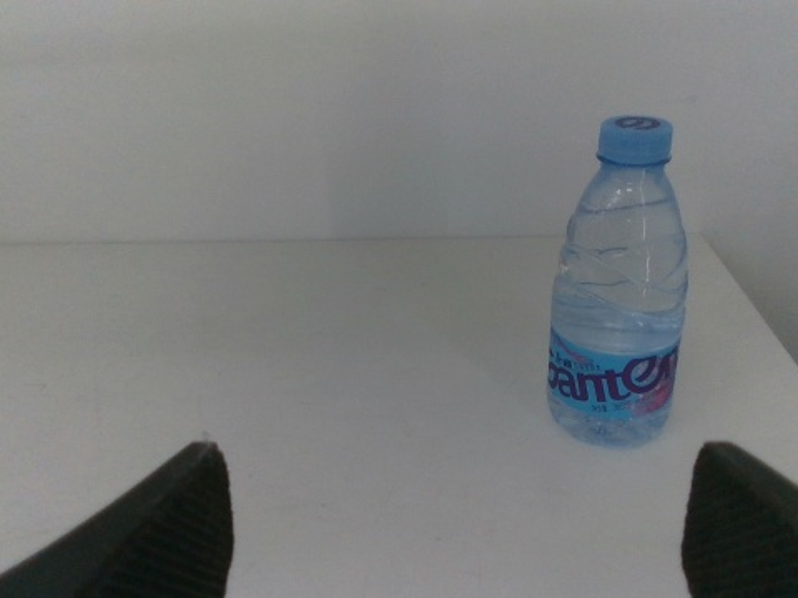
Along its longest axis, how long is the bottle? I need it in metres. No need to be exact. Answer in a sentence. The longest visible dimension of the bottle is 0.17 meters.
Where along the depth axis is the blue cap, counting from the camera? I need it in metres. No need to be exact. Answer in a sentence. The distance from the camera to the blue cap comes out to 0.33 meters.
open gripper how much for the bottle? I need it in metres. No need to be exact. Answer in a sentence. A grasp on the bottle requires a jaw opening of about 0.06 meters.
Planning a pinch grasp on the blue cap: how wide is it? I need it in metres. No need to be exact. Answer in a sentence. The blue cap is roughly 0.03 meters across.
